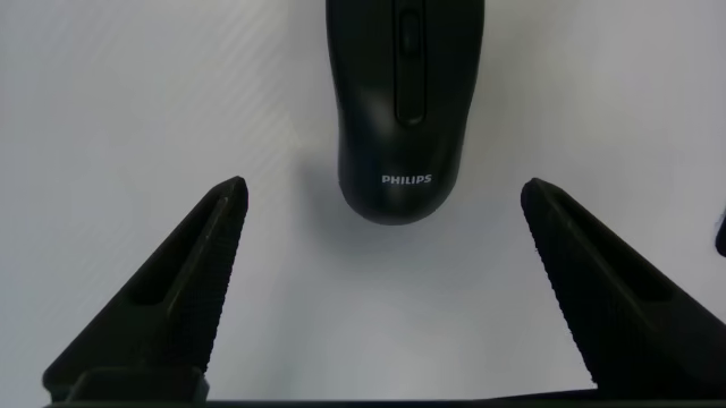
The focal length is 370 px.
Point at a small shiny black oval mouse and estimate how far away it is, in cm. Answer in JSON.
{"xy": [404, 43], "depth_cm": 12.9}
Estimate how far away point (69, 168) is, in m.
0.17
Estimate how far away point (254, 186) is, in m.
0.18
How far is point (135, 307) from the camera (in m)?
0.07
